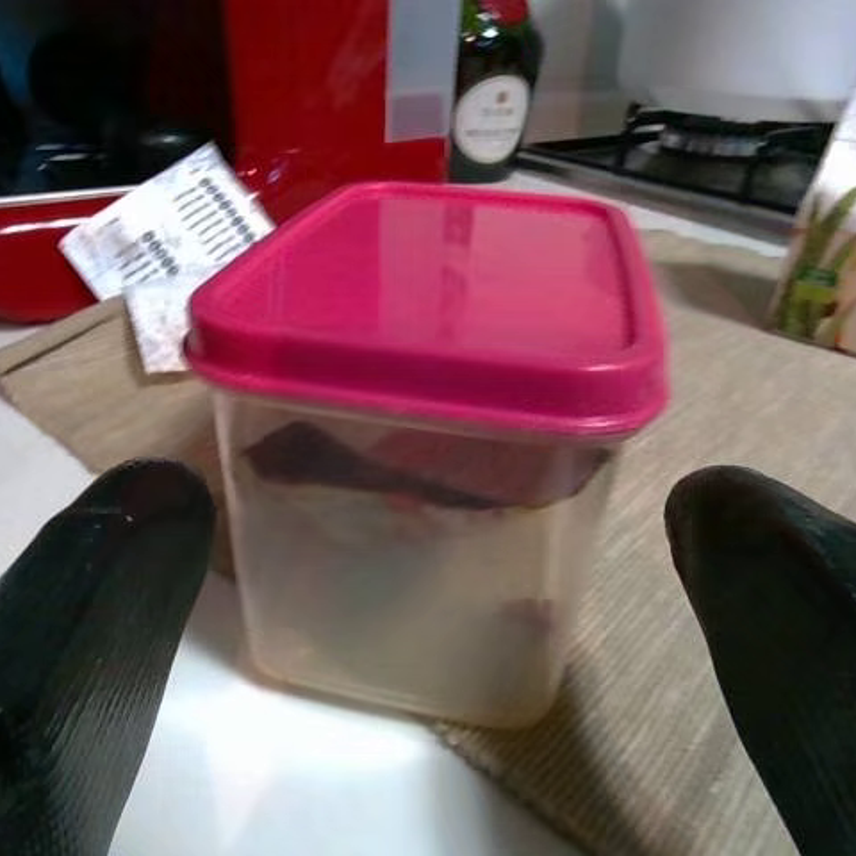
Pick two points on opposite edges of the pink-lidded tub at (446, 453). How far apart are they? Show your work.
Actual size ≈ 5.4 cm
Endpoints: (219, 432), (613, 469)
Size in the image = √((613 − 219)² + (469 − 432)²) = 396 px
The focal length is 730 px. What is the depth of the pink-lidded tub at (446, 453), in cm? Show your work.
Distance from the camera = focal length × actual size ÷ size in the image = 730 × 5.4 ÷ 396 = 10.0 cm
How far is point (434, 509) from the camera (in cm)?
10.0
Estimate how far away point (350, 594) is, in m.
0.11
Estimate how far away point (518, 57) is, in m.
0.47
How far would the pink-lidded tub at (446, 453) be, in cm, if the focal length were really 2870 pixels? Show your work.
Distance from the camera = focal length × actual size ÷ size in the image = 2870 × 5.4 ÷ 396 = 39.1 cm
